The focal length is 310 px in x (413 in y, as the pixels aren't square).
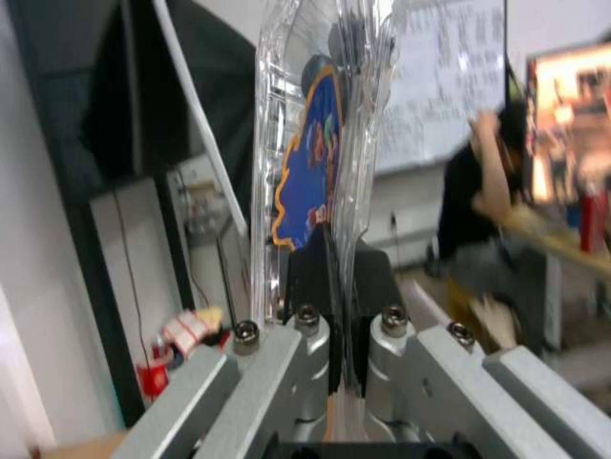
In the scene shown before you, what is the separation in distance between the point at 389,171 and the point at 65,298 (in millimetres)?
2297

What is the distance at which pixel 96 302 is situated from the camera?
75.7cm

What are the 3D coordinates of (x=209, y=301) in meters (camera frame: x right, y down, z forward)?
(-0.528, 0.274, 1.670)

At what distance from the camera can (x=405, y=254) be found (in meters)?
2.870

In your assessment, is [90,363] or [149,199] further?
[149,199]

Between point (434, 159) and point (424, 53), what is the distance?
622 mm

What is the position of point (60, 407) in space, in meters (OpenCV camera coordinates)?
(-0.567, 0.298, 0.707)

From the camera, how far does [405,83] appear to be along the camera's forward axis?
237.8cm

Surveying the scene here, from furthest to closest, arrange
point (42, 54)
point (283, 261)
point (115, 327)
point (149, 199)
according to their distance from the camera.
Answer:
point (149, 199) > point (115, 327) > point (42, 54) > point (283, 261)

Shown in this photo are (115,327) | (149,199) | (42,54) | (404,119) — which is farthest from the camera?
(404,119)

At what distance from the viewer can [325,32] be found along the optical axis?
0.146 meters

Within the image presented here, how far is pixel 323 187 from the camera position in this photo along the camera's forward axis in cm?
14.3

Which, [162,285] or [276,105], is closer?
[276,105]

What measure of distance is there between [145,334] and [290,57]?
102.1 centimetres

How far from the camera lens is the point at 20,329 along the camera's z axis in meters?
0.637

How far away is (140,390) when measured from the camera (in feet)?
3.016

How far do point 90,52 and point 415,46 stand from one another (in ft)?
7.293

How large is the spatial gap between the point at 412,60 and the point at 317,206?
2.533 metres

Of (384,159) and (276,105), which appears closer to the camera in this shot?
(276,105)

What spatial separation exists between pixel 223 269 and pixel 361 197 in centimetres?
165.1

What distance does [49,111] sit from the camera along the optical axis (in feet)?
2.095

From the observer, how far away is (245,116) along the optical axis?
1.180 metres

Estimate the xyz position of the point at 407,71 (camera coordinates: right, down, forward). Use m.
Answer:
(0.769, -0.939, 2.357)
